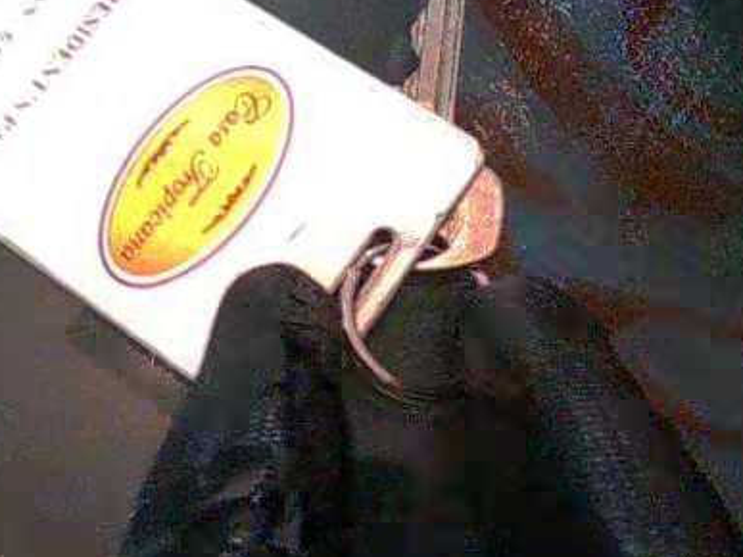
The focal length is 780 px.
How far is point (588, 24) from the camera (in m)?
0.14
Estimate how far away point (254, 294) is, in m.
0.10
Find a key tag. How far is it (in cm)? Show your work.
Pixel: (152, 139)
Edges: (69, 289), (268, 15)
Size in pixels = √((268 - 69)² + (289 - 15)²) = 339 px
Real size ≈ 5.3 cm
Depth = focal length × real size / size in pixels = 780 × 5.3 / 339 = 12.2 cm
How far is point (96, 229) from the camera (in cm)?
11.3
